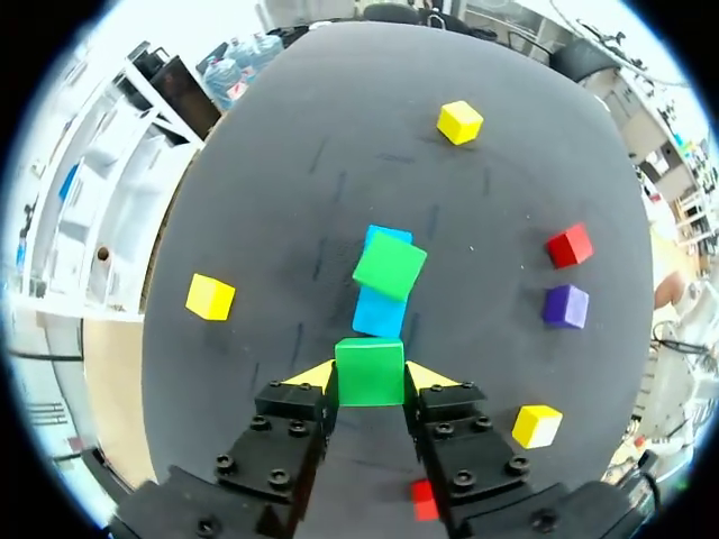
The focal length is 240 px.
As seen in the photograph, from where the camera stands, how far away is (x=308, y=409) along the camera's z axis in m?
0.065

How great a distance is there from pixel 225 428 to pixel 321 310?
6.37 inches

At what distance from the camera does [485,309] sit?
6.72 inches

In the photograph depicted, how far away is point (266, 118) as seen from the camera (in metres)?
0.223

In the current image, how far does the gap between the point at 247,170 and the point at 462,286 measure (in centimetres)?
23.7

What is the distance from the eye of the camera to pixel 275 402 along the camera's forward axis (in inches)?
2.56

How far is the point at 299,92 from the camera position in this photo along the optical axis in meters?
0.229

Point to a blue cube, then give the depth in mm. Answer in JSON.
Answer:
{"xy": [378, 313], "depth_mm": 147}

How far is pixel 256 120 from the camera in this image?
0.736ft

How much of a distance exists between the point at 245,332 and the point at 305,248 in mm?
90

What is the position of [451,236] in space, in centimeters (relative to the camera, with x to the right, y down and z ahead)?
(6.5, -3.1, 18.3)

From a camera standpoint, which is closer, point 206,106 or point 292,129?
point 292,129

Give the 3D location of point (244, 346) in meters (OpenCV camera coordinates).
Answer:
(-0.108, 0.062, 0.177)

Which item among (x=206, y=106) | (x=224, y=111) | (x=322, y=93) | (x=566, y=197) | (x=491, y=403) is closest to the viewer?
(x=491, y=403)

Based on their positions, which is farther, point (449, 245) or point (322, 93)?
point (322, 93)

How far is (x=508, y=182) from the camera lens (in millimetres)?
189

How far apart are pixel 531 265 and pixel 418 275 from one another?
10.6 centimetres

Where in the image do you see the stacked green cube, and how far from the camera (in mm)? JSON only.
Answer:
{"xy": [389, 266], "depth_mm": 122}

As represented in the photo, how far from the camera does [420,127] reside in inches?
8.08
